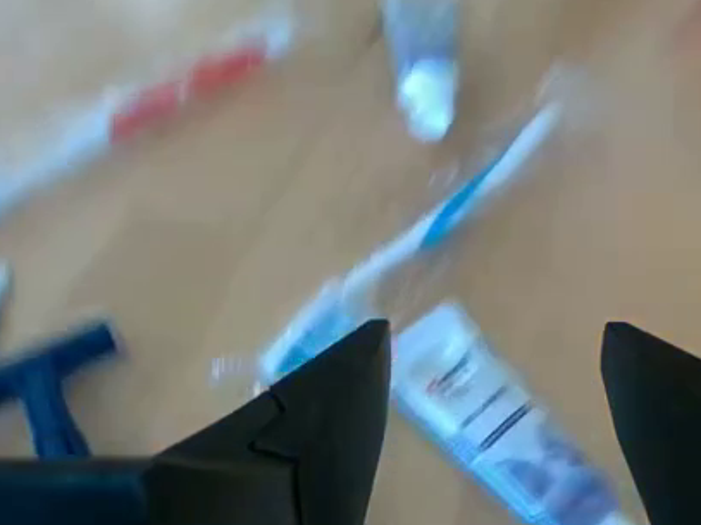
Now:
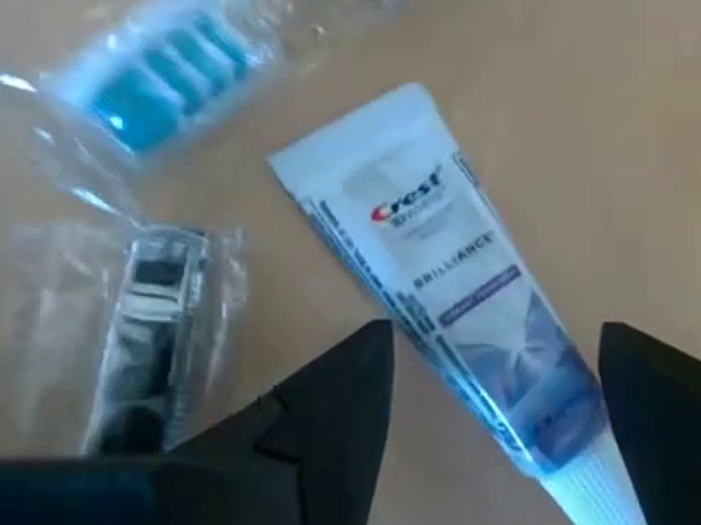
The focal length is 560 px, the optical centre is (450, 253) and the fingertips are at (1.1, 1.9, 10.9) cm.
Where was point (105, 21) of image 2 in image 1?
[281, 323]
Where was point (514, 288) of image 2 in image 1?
[529, 417]
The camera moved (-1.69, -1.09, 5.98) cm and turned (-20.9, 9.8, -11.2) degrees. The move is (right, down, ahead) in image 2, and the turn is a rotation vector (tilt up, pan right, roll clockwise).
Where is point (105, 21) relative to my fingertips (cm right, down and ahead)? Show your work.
Match in image 1: (281, 323)
Lens distortion: small
Without the rotation = (281, 323) rotated by (20.9, -9.8, 11.2) degrees = (171, 65)
Parallax in x = 171 − 105 = 66 px
Pixels from centre = 171 − 450 = -279 px
Depth = (focal length × move right − pixels from centre × move ahead) / parallax = (560 × (-1.69) − (-279) × 5.98) / 66 = (-946.4 − (-1668.42)) / 66 = 722.02 / 66 = 10.9 cm
Right of the camera = (x − centre x) × depth / focal length = (105 − 450) × 10.9 / 560 = -6.7 cm
Down from the camera = (y − centre y) × depth / focal length = (21 − 253) × 10.9 / 560 = -4.5 cm
Offset = (right, down, depth) − fingertips = (-6.7, -4.5, 10.9) − (1.1, 1.9, 10.9) = (-7.8, -6.4, 0.0) cm
Would closing now pinch that exact spot? no
